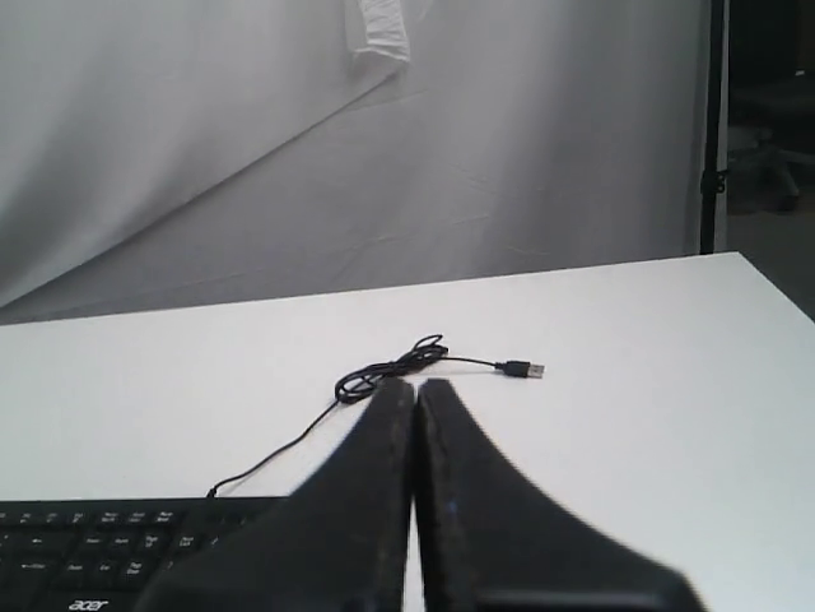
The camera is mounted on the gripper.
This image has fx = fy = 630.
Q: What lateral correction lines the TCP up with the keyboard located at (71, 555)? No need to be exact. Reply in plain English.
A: 8 inches left.
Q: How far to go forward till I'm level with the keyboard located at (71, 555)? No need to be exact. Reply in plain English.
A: About 8 inches.
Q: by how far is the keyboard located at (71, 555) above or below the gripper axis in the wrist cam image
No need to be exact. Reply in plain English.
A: Go 8 inches down.
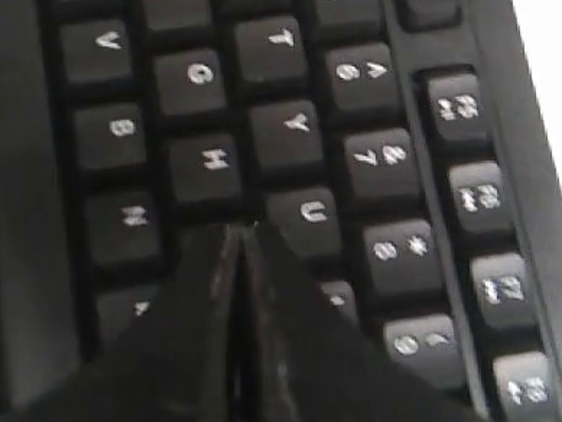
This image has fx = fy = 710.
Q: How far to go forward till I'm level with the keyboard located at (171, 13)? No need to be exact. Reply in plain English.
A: About 2 inches.
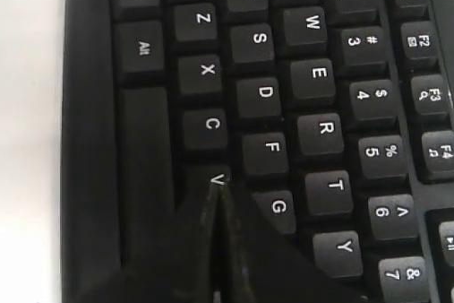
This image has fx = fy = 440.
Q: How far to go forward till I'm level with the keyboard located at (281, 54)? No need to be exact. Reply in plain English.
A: About 2 inches.
